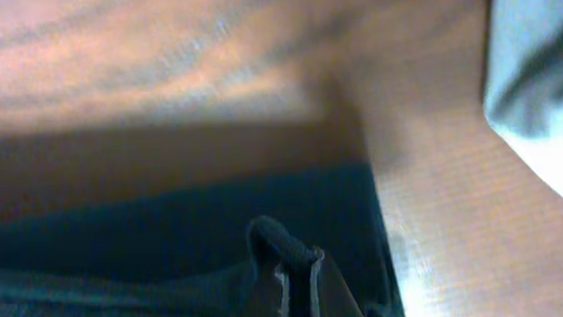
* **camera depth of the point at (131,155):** 0.17 m.
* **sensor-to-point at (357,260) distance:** 0.16 m.
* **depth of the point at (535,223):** 0.15 m.
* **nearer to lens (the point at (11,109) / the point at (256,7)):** The point at (256,7).
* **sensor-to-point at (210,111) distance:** 0.16 m.
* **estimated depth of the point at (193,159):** 0.17 m.
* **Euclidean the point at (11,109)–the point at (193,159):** 0.09 m.
